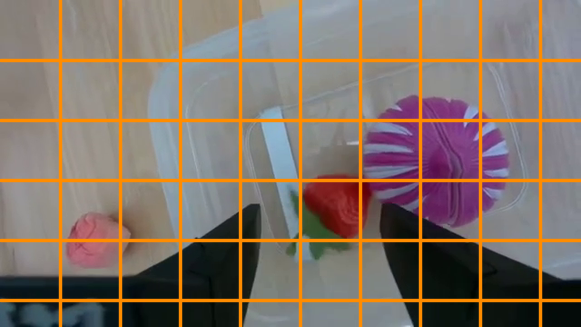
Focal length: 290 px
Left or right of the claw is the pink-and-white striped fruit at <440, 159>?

Right

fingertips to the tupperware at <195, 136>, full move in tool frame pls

Left 66 mm / up 11 mm / forward 68 mm

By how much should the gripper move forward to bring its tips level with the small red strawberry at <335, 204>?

About 15 mm

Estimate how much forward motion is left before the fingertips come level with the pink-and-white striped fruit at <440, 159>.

About 6 mm

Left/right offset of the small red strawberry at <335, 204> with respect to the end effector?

Right 8 mm

